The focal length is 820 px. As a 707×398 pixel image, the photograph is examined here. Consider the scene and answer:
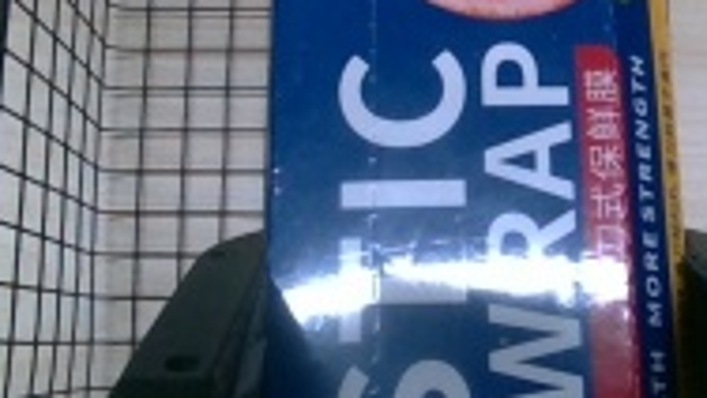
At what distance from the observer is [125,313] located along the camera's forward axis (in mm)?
250

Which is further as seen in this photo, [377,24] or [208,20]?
[208,20]

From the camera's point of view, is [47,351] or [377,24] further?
[47,351]

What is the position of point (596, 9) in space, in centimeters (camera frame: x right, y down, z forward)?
(2.9, -2.2, 9.6)

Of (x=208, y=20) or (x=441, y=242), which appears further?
(x=208, y=20)

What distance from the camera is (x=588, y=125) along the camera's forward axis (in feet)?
0.30

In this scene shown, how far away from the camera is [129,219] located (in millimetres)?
255

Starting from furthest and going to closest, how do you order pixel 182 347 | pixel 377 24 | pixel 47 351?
1. pixel 47 351
2. pixel 377 24
3. pixel 182 347

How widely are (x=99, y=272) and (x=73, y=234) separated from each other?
14 mm

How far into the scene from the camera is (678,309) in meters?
0.09

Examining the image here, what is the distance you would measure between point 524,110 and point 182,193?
0.585ft

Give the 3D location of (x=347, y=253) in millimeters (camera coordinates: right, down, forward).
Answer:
(-1, 6, 90)

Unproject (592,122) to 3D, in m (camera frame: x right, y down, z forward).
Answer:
(0.027, -0.009, 0.092)

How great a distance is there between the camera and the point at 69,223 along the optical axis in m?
0.25

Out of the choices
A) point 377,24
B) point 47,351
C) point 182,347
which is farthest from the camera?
point 47,351

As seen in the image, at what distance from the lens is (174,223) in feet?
0.83

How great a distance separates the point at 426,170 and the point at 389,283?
0.01 m

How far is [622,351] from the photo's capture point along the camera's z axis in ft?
0.28

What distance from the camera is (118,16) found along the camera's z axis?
26.7 centimetres

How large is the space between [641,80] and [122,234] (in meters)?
0.19

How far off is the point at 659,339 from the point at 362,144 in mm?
39

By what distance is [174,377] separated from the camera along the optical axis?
7.0 cm
